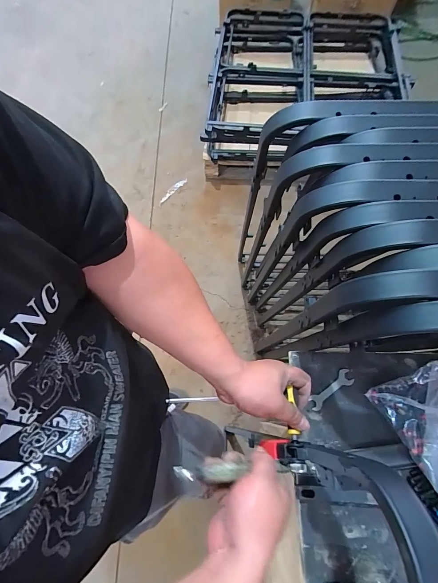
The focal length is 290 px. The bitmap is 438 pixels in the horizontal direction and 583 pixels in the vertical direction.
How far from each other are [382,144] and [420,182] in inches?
2.81

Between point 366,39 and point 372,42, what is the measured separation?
0.092 metres

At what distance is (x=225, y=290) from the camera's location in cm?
145.5

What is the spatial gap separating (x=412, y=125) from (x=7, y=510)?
1.931 ft

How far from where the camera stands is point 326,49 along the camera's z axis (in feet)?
6.811

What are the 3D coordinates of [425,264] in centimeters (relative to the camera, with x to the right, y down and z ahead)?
(21.0, -2.7, 29.8)

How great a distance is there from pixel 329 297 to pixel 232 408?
1.032 metres

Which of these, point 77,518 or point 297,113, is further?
point 297,113

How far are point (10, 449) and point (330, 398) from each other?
49.9 centimetres

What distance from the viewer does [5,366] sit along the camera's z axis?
0.174 metres

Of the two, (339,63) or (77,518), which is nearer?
(77,518)

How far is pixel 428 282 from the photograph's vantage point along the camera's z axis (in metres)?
0.286

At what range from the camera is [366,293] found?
31.1 centimetres

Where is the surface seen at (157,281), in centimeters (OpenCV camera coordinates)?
(-6.8, -1.0, 32.0)

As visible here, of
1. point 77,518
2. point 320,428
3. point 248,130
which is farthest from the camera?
point 248,130

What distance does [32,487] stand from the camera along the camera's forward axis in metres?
0.190

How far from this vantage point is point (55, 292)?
21.5 cm

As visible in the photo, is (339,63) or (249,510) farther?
(339,63)

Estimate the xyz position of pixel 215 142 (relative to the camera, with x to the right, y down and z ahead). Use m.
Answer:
(-0.020, -0.790, 1.547)

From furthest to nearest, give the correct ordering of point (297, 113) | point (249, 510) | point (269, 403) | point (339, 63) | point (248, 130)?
1. point (339, 63)
2. point (248, 130)
3. point (297, 113)
4. point (269, 403)
5. point (249, 510)

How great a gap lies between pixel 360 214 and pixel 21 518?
1.344ft

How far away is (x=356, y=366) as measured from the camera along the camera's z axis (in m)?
0.561

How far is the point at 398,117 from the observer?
416 millimetres
